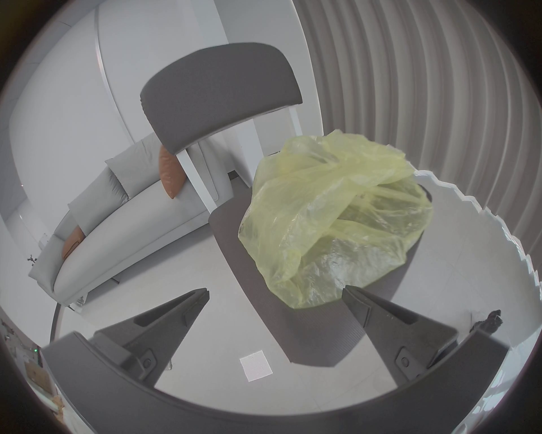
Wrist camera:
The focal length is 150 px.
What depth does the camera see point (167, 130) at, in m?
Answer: 0.244
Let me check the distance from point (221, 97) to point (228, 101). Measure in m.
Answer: 0.018
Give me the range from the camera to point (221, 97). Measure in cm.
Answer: 26.1
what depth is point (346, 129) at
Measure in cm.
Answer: 137.5
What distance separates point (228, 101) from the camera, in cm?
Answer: 27.2
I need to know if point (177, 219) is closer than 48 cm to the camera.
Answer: no
